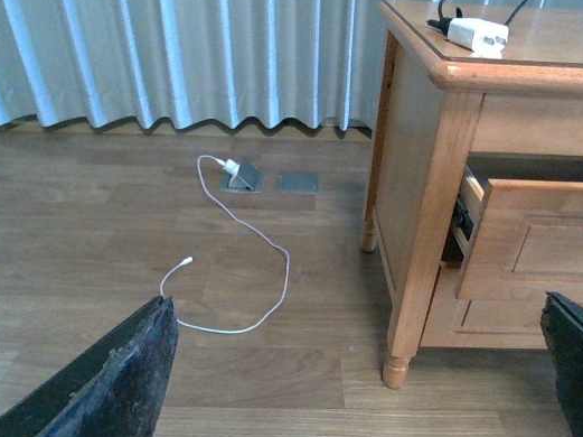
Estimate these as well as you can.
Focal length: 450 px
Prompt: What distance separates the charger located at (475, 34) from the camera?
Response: That's 417 millimeters.

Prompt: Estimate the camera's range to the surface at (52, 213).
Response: The depth is 1138 millimeters.

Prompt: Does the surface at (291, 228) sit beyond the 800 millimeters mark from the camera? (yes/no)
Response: yes

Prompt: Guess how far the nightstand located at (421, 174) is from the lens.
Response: Around 503 millimeters.

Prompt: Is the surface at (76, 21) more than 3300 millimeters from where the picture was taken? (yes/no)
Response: no

